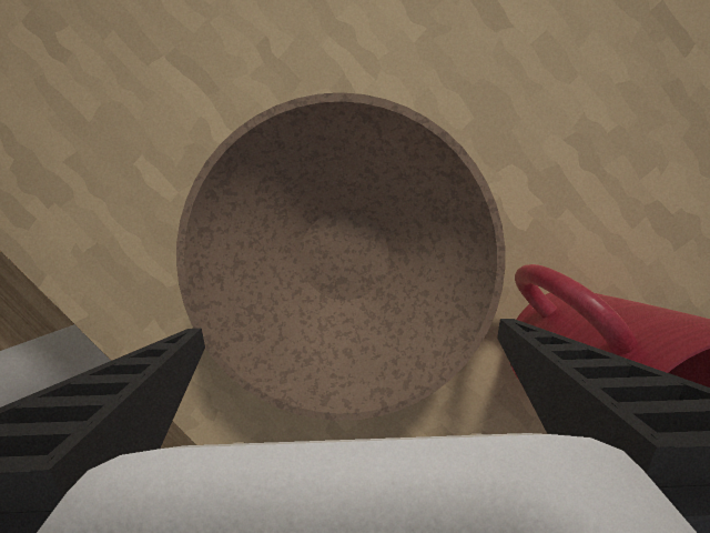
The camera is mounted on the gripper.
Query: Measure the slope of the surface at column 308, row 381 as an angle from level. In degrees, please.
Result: 48
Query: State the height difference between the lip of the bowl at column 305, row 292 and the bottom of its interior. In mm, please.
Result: 50
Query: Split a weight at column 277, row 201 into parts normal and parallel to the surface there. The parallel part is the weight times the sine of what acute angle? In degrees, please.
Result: 40
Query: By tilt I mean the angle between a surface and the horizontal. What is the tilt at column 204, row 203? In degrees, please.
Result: 60
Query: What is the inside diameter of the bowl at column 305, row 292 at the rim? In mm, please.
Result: 163
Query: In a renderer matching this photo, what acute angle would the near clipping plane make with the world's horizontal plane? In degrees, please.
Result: 7
